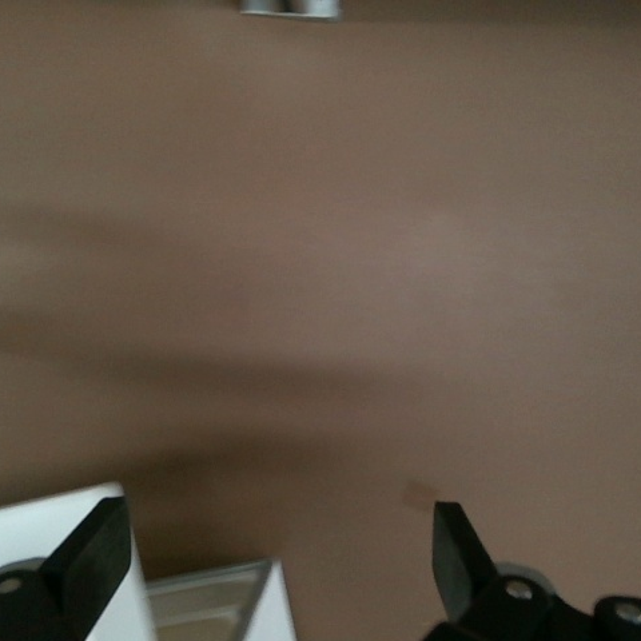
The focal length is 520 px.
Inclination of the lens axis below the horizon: 85°
